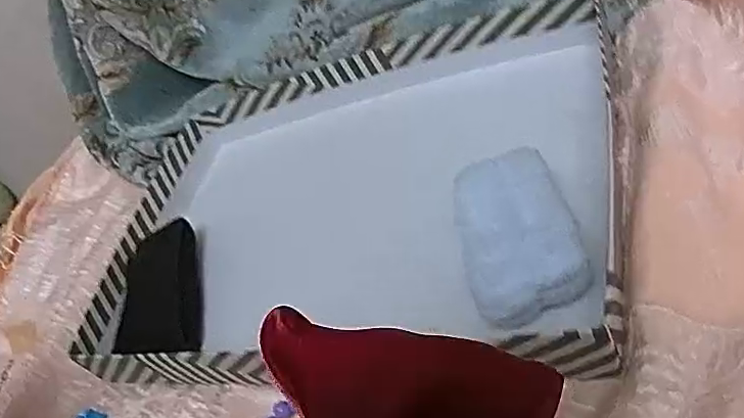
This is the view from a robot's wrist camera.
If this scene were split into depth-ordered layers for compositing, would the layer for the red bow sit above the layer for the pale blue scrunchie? yes
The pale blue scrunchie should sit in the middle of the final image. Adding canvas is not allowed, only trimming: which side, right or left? left
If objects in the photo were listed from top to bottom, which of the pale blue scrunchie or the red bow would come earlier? the pale blue scrunchie
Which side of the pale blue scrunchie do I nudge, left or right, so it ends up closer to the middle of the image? right
